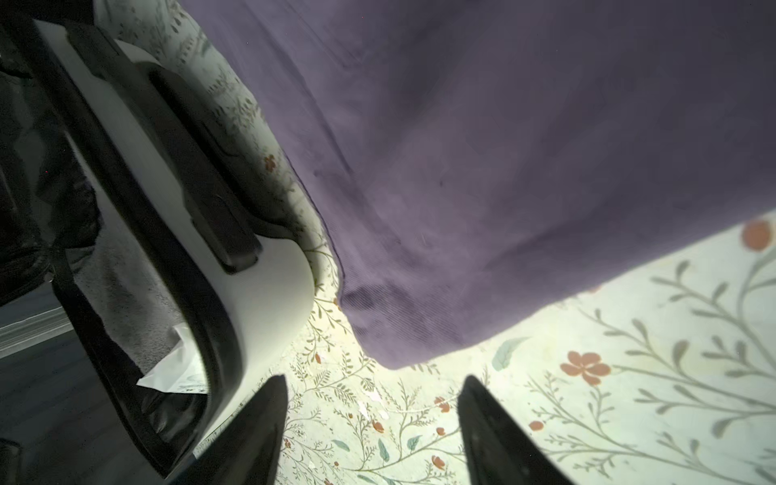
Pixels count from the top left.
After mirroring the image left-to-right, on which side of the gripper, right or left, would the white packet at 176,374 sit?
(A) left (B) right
B
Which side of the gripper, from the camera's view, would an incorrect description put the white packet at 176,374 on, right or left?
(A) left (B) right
B
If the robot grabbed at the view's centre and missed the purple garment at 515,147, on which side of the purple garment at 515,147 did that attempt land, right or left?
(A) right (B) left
B
